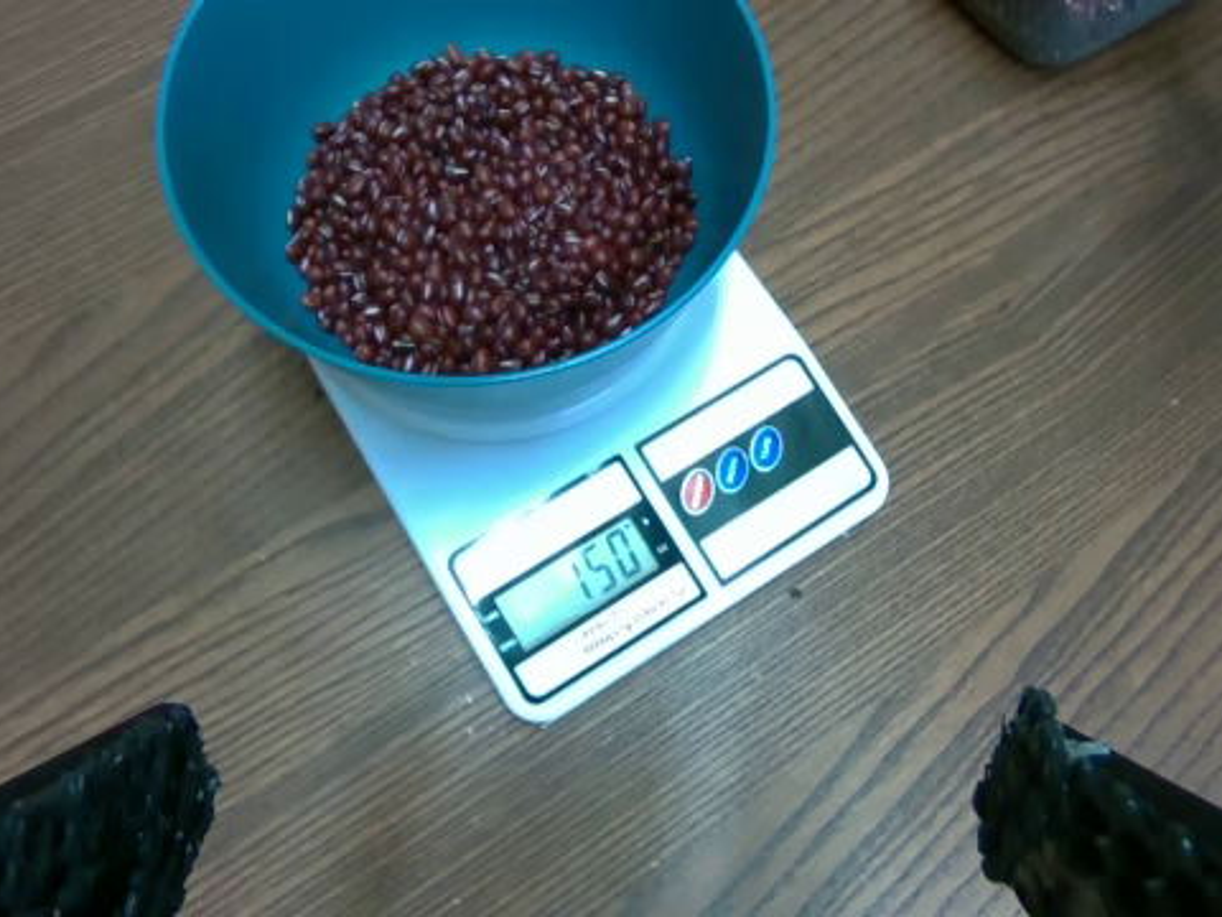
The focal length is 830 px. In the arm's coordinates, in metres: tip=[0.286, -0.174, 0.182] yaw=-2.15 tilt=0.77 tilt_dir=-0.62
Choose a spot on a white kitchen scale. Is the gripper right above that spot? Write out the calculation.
White kitchen scale: pixel (602, 518)
Spot straight below the gripper: (590, 737)
Error right in the image ~ 0.002 m
Error up in the image ~ 0.070 m
Image right, in the arm's axes = (cos(yaw), sin(yaw)) = (cos(-2.15), sin(-2.15)) = (-0.547, -0.837)
Image up, in the arm's axes = (-sin(yaw), cos(yaw)) = (0.837, -0.547)
Move = error right * image right + error up * image up = 0.002 * (-0.547, -0.837) + 0.070 * (0.837, -0.547) = (0.057, -0.040) m
Goal = tip + move = (0.286, -0.174) + (0.057, -0.040) = (0.343, -0.214) m
Length of the move = sqrt(0.057**2 + (-0.040)**2) = 0.070 m
Lined up (within 0.02 m)? 0.070 >= 0.02, so no
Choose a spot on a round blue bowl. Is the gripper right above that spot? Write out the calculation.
Round blue bowl: pixel (273, 59)
Spot straight below the gripper: (590, 737)
Error right in the image ~ -0.103 m
Error up in the image ~ 0.199 m
Image right, in the arm's axes = (cos(yaw), sin(yaw)) = (cos(-2.15), sin(-2.15)) = (-0.547, -0.837)
Image up, in the arm's axes = (-sin(yaw), cos(yaw)) = (0.837, -0.547)
Move = error right * image right + error up * image up = -0.103 * (-0.547, -0.837) + 0.199 * (0.837, -0.547) = (0.223, -0.023) m
Goal = tip + move = (0.286, -0.174) + (0.223, -0.023) = (0.509, -0.197) m
Length of the move = sqrt(0.223**2 + (-0.023)**2) = 0.224 m
Lined up (within 0.02 m)? 0.224 >= 0.02, so no
